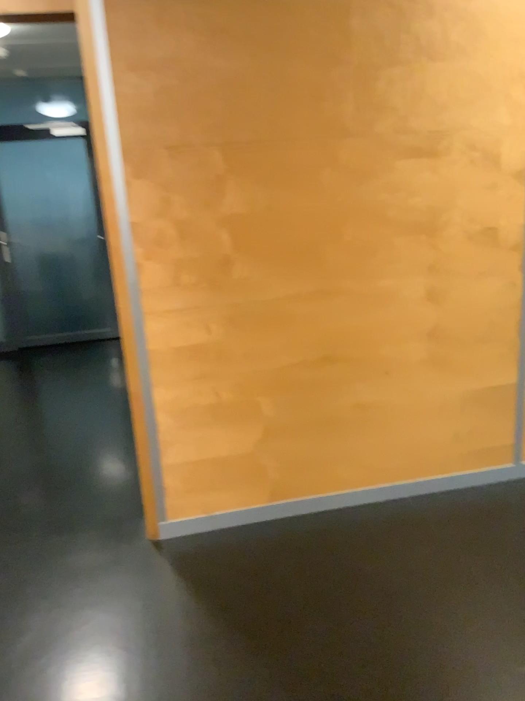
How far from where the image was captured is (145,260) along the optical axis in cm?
217

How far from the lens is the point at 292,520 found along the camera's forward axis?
2.48m

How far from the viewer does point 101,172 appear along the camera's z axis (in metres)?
2.06

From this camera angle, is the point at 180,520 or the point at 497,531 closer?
the point at 497,531

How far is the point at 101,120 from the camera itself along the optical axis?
79.5 inches

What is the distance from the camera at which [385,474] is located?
2.63 meters

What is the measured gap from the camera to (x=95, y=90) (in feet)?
6.55

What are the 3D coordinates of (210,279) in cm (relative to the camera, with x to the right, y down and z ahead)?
(-20, -24, 224)

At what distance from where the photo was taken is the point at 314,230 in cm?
228

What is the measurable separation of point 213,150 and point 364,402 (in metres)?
1.20

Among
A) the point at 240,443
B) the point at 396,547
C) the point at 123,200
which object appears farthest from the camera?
the point at 240,443

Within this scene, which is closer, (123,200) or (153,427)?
(123,200)

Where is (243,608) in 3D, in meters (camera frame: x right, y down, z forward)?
(-0.06, 0.90, 1.98)

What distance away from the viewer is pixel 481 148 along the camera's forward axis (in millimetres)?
2334

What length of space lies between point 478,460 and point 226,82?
1.96 meters

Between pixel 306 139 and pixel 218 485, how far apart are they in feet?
4.71

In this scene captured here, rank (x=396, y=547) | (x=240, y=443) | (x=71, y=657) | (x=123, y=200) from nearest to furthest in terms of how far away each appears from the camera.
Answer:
(x=71, y=657)
(x=123, y=200)
(x=396, y=547)
(x=240, y=443)

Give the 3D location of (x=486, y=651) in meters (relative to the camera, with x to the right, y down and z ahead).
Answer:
(0.67, 0.92, 1.74)

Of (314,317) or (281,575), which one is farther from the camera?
(314,317)

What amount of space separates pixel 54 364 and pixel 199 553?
120 inches

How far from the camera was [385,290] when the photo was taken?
2.41m

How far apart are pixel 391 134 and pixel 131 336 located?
4.16 ft

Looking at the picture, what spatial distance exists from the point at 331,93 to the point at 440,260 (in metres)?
0.80
